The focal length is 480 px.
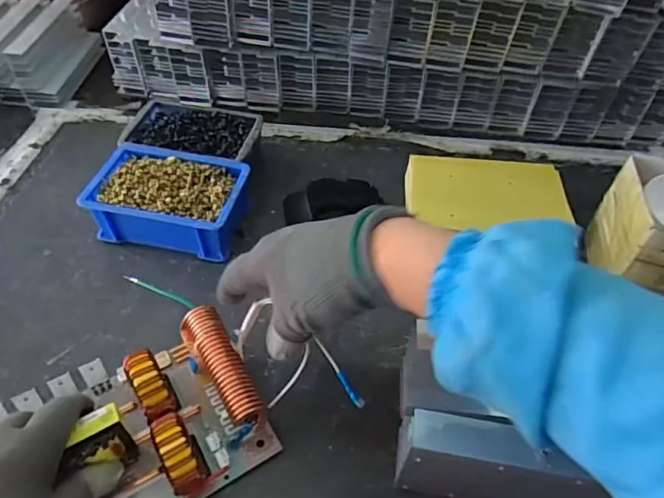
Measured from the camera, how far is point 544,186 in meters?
0.539

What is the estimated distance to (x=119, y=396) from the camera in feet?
1.309

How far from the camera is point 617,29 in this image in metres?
0.588

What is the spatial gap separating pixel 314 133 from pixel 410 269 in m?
0.460

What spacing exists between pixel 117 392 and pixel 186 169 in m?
0.235

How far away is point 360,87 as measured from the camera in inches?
26.88

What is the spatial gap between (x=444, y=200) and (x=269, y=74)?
0.319 meters

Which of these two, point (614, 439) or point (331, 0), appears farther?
point (331, 0)

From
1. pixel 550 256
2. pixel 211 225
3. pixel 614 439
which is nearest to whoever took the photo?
pixel 614 439

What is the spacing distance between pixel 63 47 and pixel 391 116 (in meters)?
0.500

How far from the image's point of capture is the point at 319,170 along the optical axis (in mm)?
619

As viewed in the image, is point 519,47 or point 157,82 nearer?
point 519,47

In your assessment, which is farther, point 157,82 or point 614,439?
point 157,82

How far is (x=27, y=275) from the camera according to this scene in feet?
1.580

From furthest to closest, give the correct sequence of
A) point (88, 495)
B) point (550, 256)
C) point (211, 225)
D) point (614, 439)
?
point (211, 225), point (88, 495), point (550, 256), point (614, 439)

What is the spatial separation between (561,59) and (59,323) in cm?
66.1

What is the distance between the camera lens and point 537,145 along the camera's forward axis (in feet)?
2.256

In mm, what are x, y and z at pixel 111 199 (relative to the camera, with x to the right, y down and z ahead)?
(-222, -50, 485)

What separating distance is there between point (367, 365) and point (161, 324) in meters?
0.194

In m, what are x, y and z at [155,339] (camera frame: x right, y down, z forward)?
(-0.159, 0.081, 0.436)

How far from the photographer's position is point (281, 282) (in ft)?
0.960

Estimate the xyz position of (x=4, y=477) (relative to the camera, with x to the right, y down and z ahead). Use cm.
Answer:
(-17.6, 12.3, 26.0)

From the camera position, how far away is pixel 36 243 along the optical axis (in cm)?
50.8
